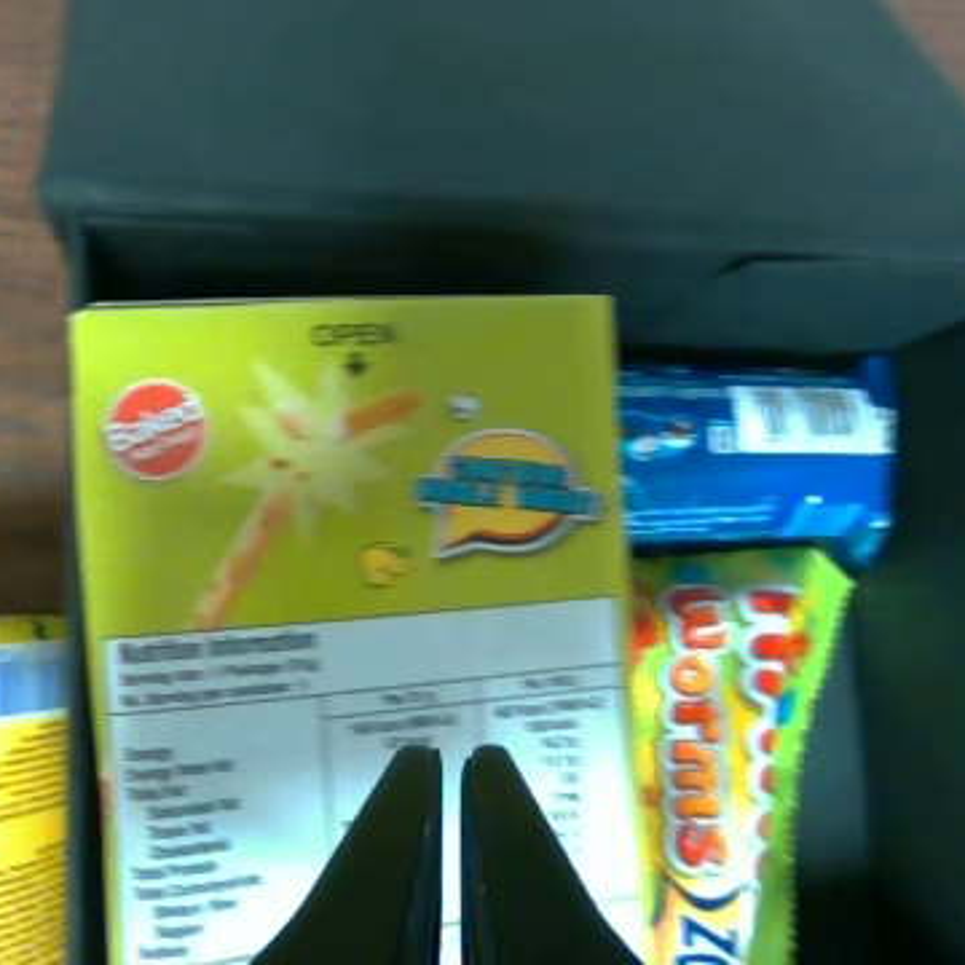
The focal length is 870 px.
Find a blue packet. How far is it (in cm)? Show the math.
Pixel: (757, 446)
Opposite edges: (755, 372), (761, 543)
Span in pixels = sqrt((761 - 755)**2 + (543 - 372)**2) = 171 px
Physical span ~ 4.1 cm
Distance = focal length * physical span / span in pixels = 870 * 4.1 / 171 = 20.9 cm
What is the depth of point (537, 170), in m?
0.16
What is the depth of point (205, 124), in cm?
14.2
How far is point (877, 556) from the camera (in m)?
0.23
